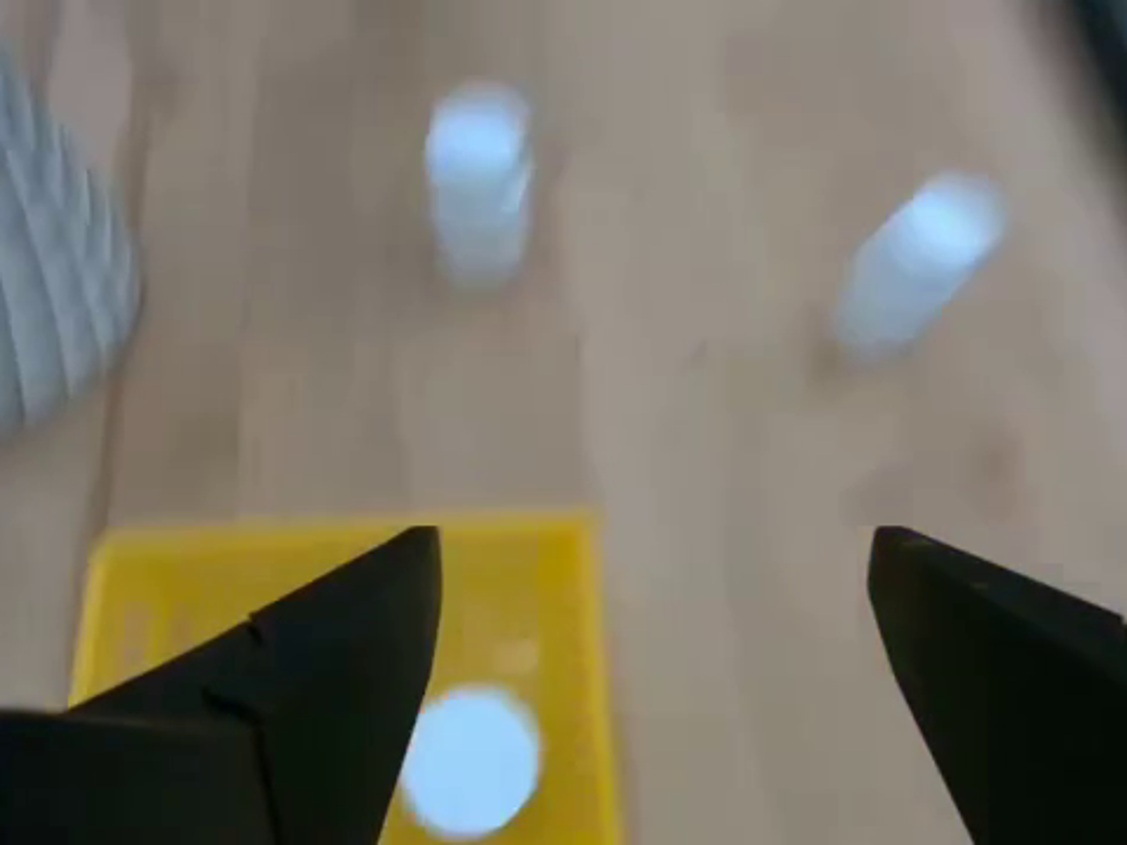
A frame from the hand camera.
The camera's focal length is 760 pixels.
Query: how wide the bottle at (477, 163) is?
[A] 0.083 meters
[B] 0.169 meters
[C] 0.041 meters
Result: C
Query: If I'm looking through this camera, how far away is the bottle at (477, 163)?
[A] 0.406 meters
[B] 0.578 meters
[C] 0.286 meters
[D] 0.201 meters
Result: C
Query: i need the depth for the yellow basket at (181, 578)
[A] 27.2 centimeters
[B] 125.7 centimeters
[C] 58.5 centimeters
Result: A
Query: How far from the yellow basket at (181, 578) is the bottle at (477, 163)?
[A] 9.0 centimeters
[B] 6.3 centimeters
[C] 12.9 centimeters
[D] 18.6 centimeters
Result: D
